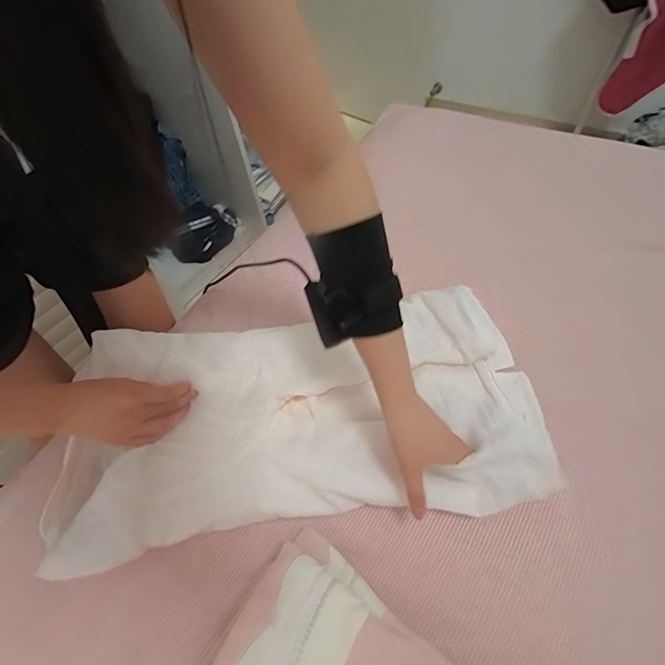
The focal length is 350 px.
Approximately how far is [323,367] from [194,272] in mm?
990

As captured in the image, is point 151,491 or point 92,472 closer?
point 151,491

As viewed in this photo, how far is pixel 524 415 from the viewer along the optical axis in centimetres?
43.2

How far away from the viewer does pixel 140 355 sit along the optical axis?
47.4 centimetres

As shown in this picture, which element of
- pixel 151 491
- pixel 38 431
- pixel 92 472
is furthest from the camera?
pixel 92 472

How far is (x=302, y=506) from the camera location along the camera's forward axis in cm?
38.7

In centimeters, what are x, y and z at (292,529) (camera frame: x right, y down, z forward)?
(-4.5, 21.8, 38.7)

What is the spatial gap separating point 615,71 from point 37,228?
5.404 ft

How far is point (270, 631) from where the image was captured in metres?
0.290

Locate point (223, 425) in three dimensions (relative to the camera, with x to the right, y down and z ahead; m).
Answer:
(-0.132, 0.113, 0.421)

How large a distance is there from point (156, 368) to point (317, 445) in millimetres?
240

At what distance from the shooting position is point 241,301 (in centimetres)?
59.7

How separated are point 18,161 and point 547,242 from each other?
907mm

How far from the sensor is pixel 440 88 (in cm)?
174.0

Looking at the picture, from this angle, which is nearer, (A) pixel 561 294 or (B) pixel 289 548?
(B) pixel 289 548

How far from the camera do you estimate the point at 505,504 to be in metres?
0.365

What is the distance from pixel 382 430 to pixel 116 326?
40.1 cm

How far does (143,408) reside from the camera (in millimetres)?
375

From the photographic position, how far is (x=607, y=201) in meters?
0.683

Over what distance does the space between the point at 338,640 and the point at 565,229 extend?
827 mm

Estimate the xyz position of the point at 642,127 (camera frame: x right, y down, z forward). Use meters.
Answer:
(1.186, -0.785, 1.338)

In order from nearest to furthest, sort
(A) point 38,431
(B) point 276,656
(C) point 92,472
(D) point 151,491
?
(B) point 276,656 < (A) point 38,431 < (D) point 151,491 < (C) point 92,472
